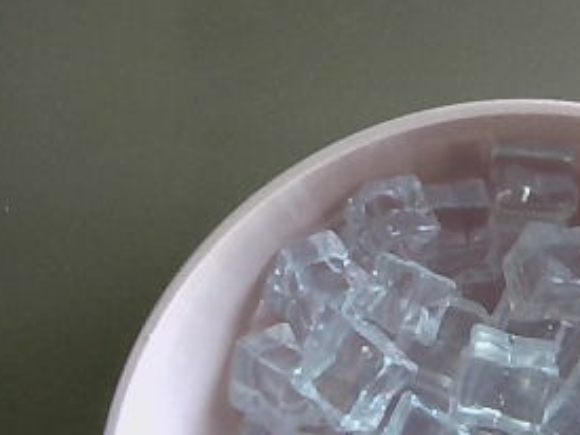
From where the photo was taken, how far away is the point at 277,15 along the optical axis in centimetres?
32.7

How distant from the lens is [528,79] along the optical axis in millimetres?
314

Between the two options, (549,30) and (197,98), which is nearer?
(549,30)

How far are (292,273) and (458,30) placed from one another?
0.338ft

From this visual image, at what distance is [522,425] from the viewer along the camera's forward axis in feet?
0.867

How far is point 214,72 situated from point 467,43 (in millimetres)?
86

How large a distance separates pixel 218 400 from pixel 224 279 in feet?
0.165

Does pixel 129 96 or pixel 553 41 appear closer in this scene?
pixel 553 41

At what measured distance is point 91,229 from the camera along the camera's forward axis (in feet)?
1.125

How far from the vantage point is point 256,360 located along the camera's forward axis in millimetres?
284

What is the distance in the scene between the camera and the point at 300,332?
0.909ft

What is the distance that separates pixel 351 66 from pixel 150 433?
0.445 feet

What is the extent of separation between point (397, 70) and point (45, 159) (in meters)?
0.124

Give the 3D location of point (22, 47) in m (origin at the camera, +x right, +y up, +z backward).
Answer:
(-0.090, 0.058, -0.343)

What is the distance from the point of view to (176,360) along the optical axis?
258mm

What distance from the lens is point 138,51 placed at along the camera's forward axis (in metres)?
0.336

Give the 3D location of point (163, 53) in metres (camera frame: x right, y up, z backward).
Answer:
(-0.042, 0.055, -0.334)

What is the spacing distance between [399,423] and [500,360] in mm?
33

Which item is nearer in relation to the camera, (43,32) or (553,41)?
(553,41)

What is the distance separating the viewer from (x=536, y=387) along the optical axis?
26.4cm

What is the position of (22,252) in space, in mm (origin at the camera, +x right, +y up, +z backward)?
(-90, -11, -348)
